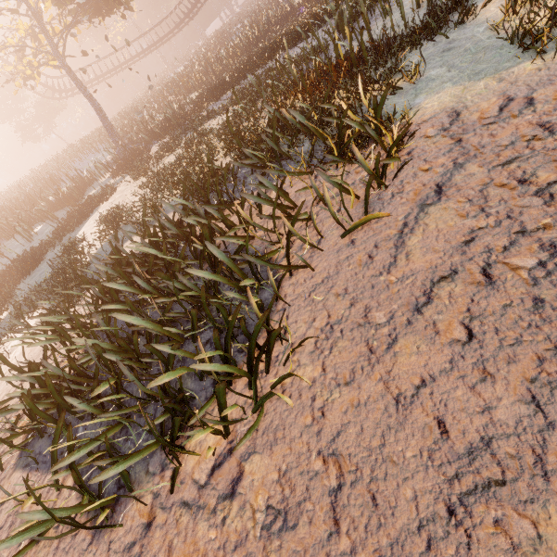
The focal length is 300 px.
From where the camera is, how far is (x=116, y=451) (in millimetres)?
3131

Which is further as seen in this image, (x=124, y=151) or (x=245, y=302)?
(x=124, y=151)

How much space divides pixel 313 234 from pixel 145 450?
9.46 feet

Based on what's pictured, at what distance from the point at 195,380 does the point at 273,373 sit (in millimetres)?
1032

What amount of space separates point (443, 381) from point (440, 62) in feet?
18.9

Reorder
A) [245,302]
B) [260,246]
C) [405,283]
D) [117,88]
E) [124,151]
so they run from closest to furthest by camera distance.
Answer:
[405,283] → [245,302] → [260,246] → [124,151] → [117,88]

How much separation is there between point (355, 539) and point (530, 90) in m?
5.04

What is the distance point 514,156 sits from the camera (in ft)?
10.1

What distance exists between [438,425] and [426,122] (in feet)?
13.5

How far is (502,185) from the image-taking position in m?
2.89

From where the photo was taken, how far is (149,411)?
3.26 m

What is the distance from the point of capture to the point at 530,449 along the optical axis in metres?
1.54

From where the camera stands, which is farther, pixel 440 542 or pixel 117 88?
pixel 117 88

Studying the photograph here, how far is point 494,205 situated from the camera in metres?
2.77

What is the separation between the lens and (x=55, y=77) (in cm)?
3313

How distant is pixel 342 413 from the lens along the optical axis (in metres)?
2.13

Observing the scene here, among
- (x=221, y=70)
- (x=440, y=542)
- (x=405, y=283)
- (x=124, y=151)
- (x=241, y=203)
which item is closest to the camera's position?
(x=440, y=542)

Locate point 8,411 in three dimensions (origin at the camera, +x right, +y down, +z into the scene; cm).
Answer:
(-397, 197, 436)

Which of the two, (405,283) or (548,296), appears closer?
(548,296)

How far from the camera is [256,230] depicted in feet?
15.0

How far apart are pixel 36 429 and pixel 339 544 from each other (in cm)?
437

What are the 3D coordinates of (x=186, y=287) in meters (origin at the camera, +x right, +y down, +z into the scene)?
(-1.17, 0.12, 3.80)

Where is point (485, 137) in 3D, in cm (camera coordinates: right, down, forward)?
(242, -164, 348)
